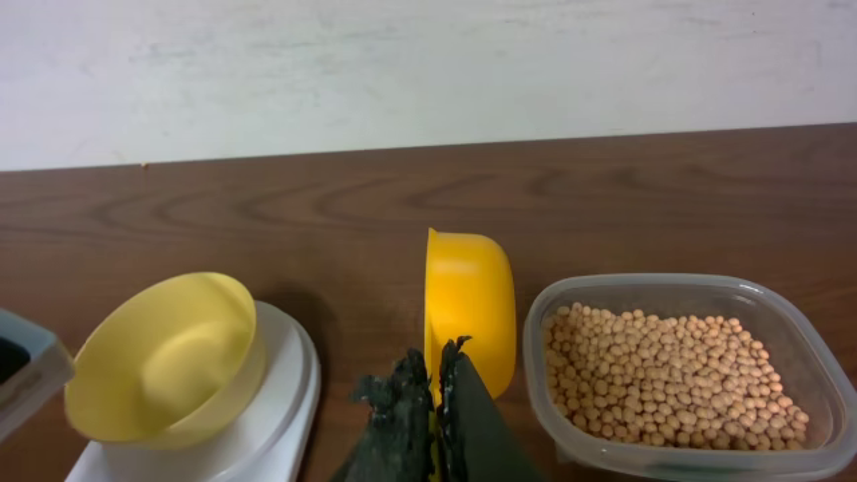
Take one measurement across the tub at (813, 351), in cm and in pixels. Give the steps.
Real size ≈ 16.2 cm
Edges: (526, 377), (846, 377)
Size in pixels = 846 − 526 = 320 px
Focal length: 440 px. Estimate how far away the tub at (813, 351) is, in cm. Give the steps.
Depth = focal length × real size / size in pixels = 440 × 16.2 / 320 = 22.3 cm
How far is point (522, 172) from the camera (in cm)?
49.7
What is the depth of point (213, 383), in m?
0.300
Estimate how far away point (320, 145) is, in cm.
56.0
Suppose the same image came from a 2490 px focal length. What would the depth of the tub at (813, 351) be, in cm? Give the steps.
Depth = focal length × real size / size in pixels = 2490 × 16.2 / 320 = 126.1 cm
